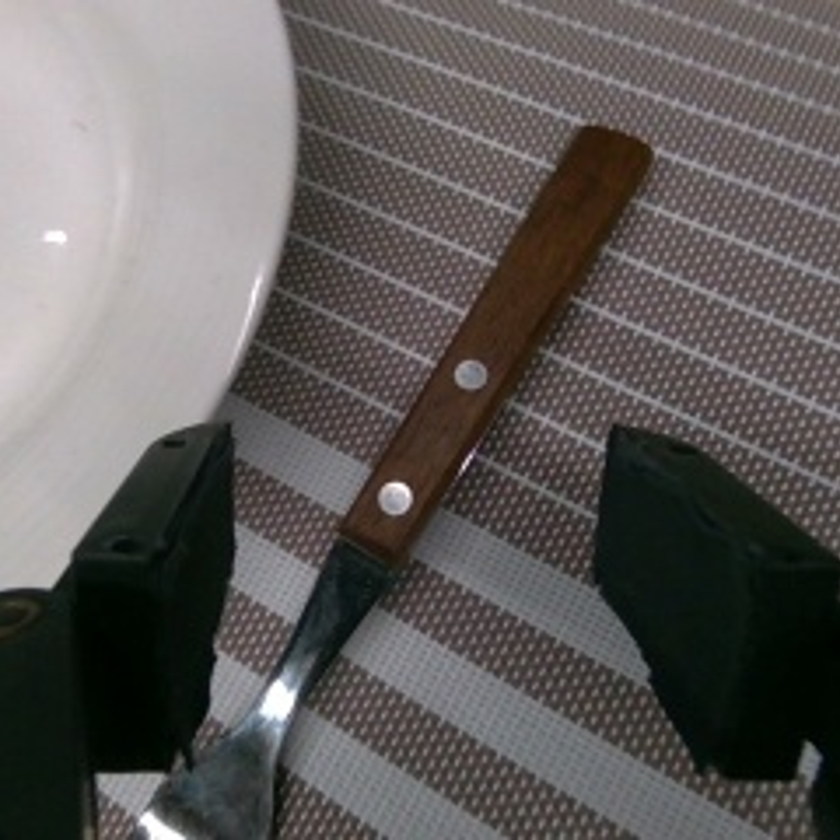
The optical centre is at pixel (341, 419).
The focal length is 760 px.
### Find the brown wooden handle in the camera frame (x forward, y left, z up) and report its coordinates in inches.
(6.0, -1.9, 1.8)

